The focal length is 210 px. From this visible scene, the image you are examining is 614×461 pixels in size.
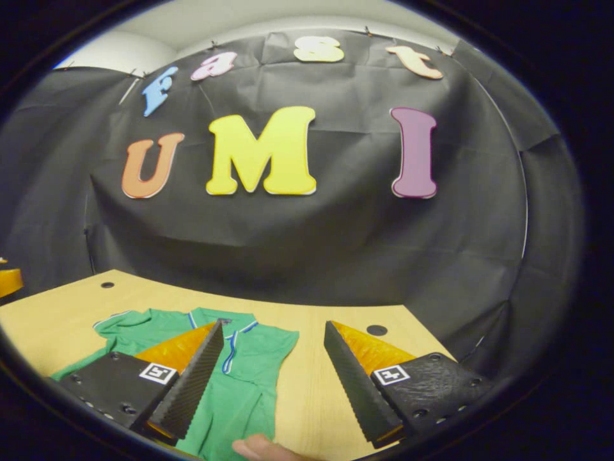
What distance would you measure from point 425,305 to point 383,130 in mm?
614

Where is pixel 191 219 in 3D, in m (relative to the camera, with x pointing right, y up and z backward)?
(-0.375, 0.044, -0.593)

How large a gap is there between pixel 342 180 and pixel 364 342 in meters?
0.489

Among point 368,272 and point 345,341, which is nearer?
point 345,341

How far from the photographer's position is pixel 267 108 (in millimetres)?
534

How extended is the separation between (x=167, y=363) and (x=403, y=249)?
60.7cm

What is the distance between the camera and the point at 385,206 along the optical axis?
1.760ft

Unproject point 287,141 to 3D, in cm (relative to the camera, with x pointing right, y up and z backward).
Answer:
(-4.8, 29.1, -54.0)

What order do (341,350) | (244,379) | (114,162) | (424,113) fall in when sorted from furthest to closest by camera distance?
(114,162), (424,113), (244,379), (341,350)

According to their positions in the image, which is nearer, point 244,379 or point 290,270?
point 244,379

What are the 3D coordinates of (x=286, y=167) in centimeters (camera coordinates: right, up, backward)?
(-5.2, 20.2, -55.0)

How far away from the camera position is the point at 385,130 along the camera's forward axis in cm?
49.4

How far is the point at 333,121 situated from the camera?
0.518 meters

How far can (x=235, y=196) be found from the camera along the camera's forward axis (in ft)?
1.899

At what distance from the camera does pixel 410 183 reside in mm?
509

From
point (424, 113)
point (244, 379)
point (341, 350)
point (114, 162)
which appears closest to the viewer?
point (341, 350)

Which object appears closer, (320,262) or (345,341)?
(345,341)

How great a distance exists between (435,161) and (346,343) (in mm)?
610

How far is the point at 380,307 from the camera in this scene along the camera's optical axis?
574 mm

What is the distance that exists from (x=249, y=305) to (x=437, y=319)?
0.613m

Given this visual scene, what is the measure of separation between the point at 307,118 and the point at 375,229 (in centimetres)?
41.3

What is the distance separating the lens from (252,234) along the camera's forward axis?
583mm

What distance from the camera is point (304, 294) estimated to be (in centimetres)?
61.8
